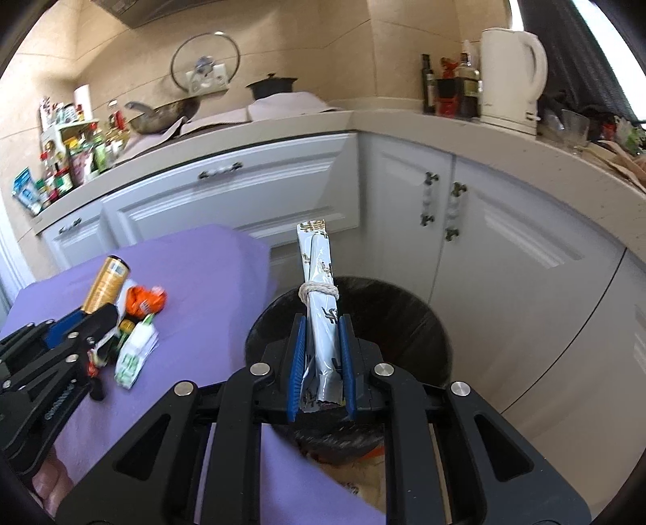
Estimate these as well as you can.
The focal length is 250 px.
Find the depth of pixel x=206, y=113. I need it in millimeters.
Depth: 936 mm.

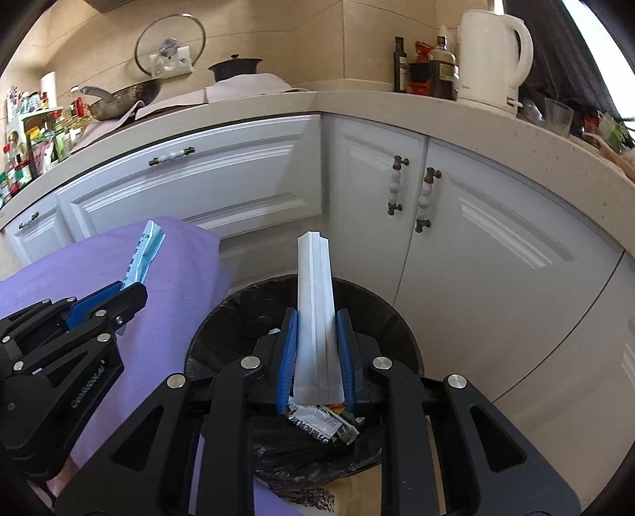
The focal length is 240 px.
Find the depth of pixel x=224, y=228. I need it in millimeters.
Depth: 656 mm.

